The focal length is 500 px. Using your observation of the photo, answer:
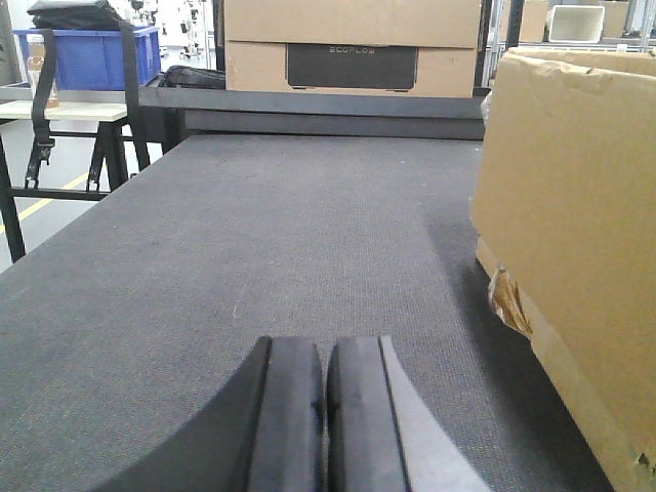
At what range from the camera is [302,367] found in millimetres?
89

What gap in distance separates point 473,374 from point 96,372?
244 millimetres

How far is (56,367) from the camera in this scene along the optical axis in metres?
0.338

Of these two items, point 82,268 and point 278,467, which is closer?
point 278,467

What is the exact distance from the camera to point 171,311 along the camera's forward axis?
402 mm

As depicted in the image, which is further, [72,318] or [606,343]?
[72,318]

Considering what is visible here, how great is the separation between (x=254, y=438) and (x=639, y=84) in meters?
0.243

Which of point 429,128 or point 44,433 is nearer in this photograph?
point 44,433

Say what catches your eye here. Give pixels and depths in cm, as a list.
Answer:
- conveyor (256, 235): 54.1 cm

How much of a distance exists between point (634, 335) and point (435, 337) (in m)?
0.152

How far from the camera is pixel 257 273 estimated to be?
0.462m

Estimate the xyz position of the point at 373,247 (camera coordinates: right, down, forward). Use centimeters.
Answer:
(6.0, 2.3, 51.4)

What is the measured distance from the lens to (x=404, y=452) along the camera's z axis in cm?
7.0

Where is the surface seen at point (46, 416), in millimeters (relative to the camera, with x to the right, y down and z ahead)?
(-155, 111, 298)

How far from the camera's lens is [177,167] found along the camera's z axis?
0.776 meters

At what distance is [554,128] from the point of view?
31.3cm

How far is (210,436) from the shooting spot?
0.238 ft

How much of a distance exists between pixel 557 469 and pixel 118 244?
1.401 ft
